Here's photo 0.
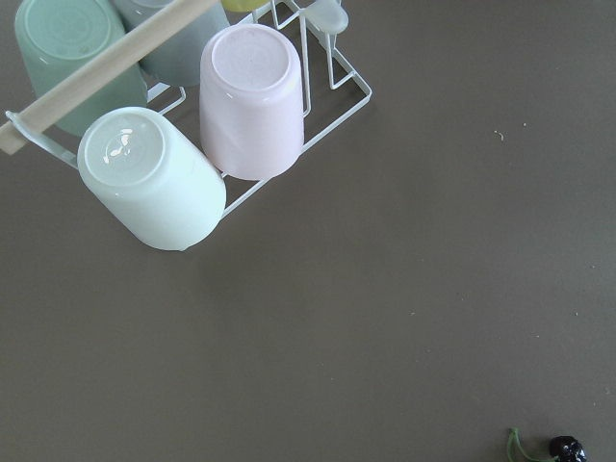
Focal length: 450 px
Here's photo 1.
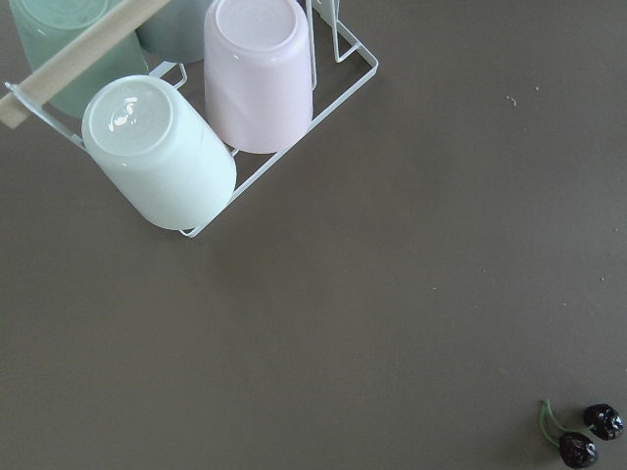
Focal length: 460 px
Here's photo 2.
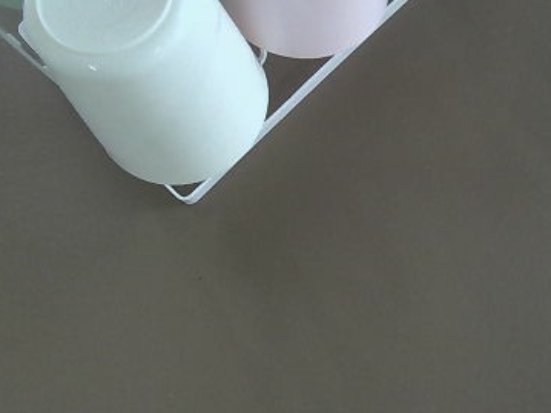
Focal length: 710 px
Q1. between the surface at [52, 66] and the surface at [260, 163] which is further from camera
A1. surface at [260, 163]

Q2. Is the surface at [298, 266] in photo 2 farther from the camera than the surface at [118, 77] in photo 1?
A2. yes

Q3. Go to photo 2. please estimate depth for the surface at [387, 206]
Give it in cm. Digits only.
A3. 37.9

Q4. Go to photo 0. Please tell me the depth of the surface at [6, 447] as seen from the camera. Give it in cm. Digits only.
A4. 37.6

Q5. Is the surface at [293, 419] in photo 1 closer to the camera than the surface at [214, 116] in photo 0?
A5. no

